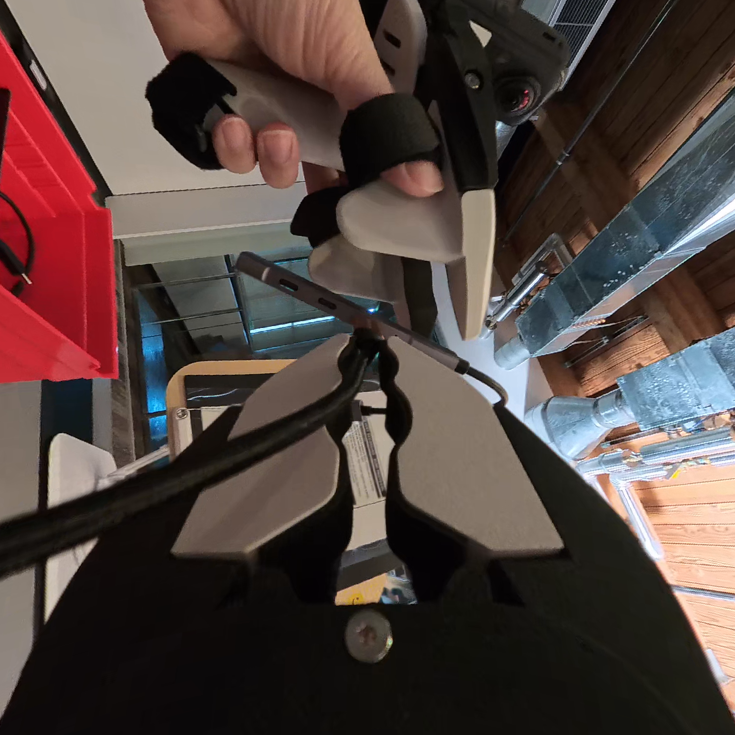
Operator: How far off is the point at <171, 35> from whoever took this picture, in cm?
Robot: 13.9 cm
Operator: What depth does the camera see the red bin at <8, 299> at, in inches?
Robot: 9.7 in
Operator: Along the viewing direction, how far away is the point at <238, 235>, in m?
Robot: 3.532 m
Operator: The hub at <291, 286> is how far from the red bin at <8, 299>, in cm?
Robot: 20.8 cm
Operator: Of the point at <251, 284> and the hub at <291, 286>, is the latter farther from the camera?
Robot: No
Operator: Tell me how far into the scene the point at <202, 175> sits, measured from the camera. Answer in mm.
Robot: 3215 mm
